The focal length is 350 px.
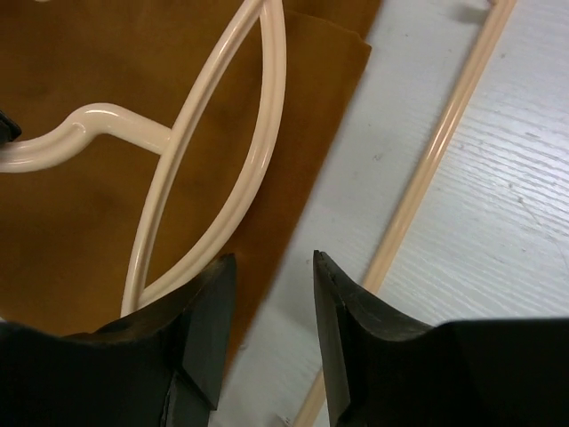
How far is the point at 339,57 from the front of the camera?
158 mm

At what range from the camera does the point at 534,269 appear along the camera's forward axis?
146 mm

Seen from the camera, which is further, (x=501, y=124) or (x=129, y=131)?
(x=501, y=124)

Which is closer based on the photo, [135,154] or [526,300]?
[526,300]

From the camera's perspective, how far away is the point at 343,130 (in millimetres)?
181

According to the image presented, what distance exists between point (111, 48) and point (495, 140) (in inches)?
8.68

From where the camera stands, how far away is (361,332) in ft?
0.226

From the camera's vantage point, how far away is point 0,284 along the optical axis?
0.242 metres

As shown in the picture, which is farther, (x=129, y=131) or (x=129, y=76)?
(x=129, y=76)

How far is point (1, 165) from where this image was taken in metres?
0.111

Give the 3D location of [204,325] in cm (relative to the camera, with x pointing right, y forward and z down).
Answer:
(-2.2, 9.2, 2.9)

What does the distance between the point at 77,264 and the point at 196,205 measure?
0.324ft

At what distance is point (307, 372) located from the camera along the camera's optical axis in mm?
175

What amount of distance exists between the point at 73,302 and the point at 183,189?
0.363 feet

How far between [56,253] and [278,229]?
6.18 inches

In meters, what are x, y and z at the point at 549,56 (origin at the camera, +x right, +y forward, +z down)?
(0.115, 0.152, -0.070)

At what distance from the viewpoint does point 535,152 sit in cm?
15.0

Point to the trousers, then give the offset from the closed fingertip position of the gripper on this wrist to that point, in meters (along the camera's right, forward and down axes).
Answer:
(89, 222), offset (-0.120, 0.073, -0.015)
